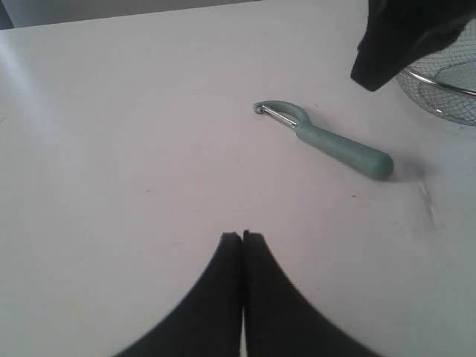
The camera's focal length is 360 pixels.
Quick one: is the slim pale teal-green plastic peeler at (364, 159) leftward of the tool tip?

no

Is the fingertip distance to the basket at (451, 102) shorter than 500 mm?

yes

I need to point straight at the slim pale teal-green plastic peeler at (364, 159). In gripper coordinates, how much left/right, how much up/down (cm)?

right 10.4 cm / down 3.2 cm

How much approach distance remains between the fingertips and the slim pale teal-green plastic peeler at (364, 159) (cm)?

18.3 cm

